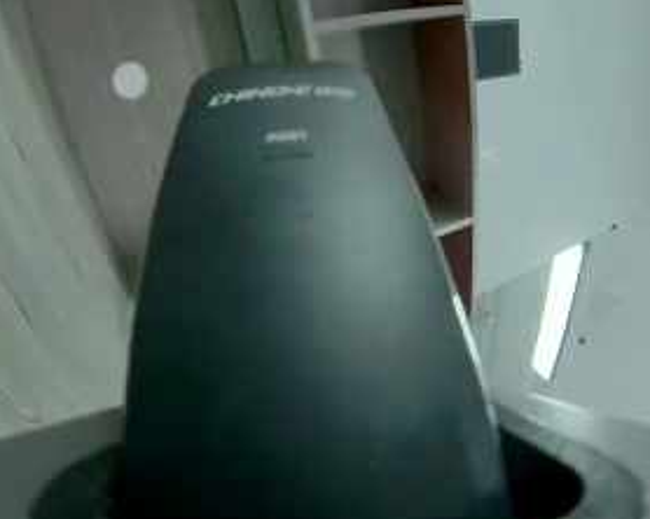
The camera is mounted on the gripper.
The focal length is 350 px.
Give the pixel coordinates of the handset.
Answer: column 305, row 344
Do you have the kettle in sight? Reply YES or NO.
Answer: NO
From the camera, how far is pixel column 220, row 326? Tell me briefly.
Answer: That's 80 mm.
